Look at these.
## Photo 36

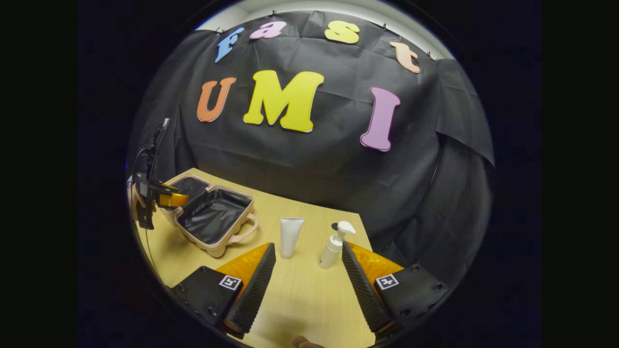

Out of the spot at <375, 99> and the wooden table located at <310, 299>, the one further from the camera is the spot at <375, 99>.
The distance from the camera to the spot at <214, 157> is 33.1 in.
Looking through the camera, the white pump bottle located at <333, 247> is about 16.0 in away.
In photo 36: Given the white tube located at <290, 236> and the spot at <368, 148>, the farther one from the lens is the spot at <368, 148>.
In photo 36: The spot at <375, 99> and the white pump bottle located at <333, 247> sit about 28.8 in from each other.
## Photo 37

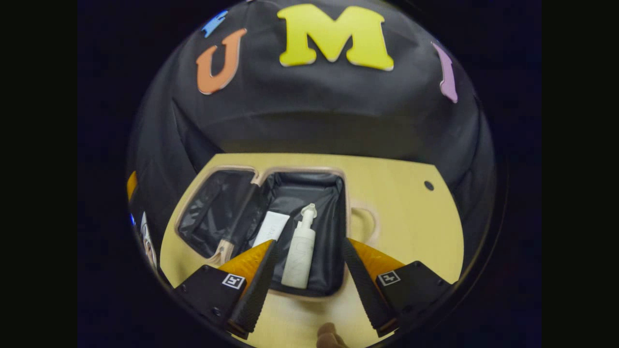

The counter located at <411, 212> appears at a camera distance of 15.1 in.
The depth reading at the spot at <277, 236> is 13.6 in.
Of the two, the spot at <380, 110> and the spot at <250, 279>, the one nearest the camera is the spot at <250, 279>.
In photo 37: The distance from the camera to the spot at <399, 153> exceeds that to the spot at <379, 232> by 9.6 in.
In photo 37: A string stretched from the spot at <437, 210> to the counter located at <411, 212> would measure 4.4 in.
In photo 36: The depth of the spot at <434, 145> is 25.7 in.
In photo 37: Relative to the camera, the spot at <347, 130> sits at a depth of 22.1 in.
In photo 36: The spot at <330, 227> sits 26.3 in from the camera.
